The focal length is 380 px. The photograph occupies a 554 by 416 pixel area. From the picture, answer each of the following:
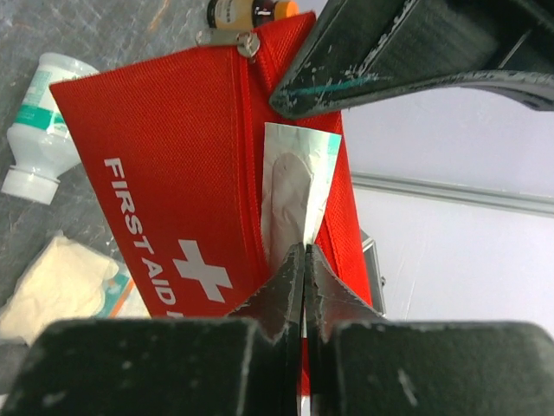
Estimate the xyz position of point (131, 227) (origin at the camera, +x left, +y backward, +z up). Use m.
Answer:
(0.074, -0.197, -0.010)

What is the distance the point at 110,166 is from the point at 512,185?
81.0cm

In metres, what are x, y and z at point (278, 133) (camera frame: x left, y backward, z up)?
(-0.001, -0.146, 0.029)

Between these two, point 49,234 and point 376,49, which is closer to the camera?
point 376,49

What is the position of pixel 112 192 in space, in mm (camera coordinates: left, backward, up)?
(82, -194, 8)

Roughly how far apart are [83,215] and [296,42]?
0.267 meters

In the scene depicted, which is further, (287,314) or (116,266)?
(116,266)

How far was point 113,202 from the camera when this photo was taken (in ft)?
0.641

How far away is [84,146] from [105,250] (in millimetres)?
194

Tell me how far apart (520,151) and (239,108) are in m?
0.726

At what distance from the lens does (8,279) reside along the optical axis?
290 millimetres

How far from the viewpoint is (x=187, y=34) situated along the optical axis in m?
0.407

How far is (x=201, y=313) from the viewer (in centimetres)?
20.2

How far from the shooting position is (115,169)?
0.186 meters

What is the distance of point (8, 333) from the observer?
0.928 feet

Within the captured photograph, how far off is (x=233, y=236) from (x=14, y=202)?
208 mm

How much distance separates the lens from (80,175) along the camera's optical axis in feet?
1.074

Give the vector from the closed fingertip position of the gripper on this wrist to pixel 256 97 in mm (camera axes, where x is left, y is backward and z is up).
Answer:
(19, -2, 61)

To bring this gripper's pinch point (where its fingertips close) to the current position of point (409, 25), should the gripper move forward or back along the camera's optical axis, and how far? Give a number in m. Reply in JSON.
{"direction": "back", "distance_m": 0.018}

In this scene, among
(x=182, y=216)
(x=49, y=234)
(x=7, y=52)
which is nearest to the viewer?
(x=182, y=216)

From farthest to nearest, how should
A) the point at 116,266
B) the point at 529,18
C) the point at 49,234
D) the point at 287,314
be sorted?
the point at 116,266 → the point at 49,234 → the point at 529,18 → the point at 287,314

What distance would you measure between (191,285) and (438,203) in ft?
2.508

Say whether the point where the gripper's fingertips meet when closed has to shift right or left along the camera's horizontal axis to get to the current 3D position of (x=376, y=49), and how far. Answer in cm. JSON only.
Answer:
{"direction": "right", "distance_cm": 2.5}

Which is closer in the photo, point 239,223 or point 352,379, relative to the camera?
point 352,379

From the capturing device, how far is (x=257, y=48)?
14.3 cm

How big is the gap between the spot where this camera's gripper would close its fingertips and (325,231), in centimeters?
1.2

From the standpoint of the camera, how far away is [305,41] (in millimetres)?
140
